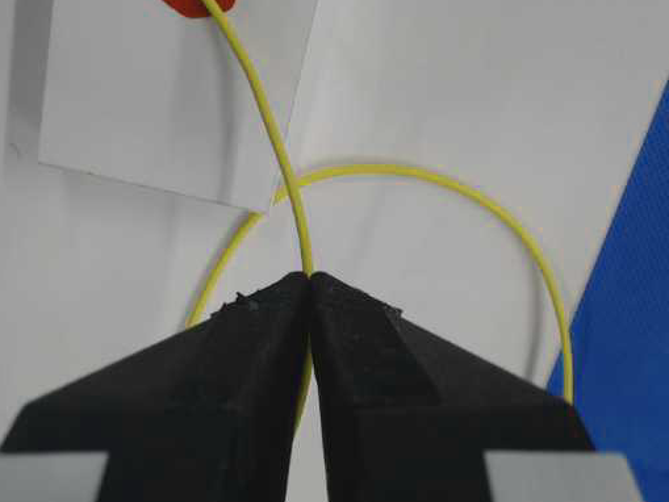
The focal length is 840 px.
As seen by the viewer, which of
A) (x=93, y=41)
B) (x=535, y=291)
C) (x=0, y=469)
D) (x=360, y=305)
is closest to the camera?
(x=0, y=469)

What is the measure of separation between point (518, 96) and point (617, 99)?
0.024 m

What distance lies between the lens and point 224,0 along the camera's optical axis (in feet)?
0.578

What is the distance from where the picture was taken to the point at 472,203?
215 millimetres

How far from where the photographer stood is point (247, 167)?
192mm

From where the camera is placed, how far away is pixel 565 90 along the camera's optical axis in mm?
205

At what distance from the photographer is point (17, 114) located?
201 mm

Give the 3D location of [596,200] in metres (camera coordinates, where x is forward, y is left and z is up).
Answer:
(0.216, -0.066, 0.013)

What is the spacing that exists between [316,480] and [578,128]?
4.94 inches

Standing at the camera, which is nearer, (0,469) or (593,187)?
(0,469)

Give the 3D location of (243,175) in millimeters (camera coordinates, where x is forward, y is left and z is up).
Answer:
(193, 21, 17)

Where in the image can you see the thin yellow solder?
(274, 138)

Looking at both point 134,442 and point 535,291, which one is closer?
point 134,442

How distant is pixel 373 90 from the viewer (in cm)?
20.3

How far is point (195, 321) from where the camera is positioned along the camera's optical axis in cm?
22.3

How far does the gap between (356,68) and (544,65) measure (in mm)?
45

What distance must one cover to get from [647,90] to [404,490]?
0.541 feet

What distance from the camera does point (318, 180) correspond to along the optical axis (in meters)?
0.211
